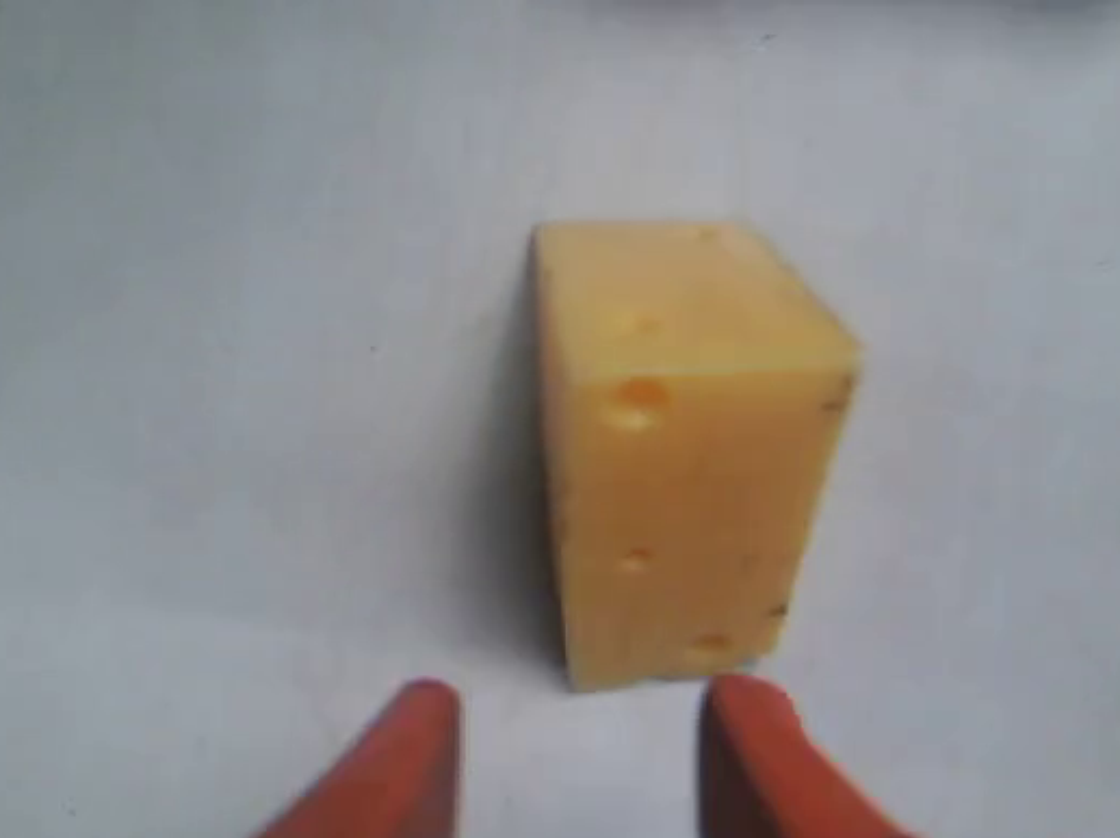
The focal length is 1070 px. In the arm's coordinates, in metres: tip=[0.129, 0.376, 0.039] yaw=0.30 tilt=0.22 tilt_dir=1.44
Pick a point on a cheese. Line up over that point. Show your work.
Cheese: at (698, 377)
Spot straight below the gripper: (564, 663)
Gap right in the picture ~ 0.010 m
Gap up in the picture ~ 0.043 m
Picture right, in the arm's axes = (cos(yaw), sin(yaw)) = (cos(0.30), sin(0.30)) = (0.955, 0.296)
Picture up, in the arm's axes = (-sin(yaw), cos(yaw)) = (-0.296, 0.955)
Move = gap right * picture right + gap up * picture up = 0.010 * (0.955, 0.296) + 0.043 * (-0.296, 0.955) = (-0.003, 0.044) m
Goal = tip + move = (0.129, 0.376) + (-0.003, 0.044) = (0.126, 0.420) m
Length of the move = sqrt((-0.003)**2 + 0.044**2) = 0.044 m
Lined up already (within 0.02 m)? 0.044 >= 0.02, so no
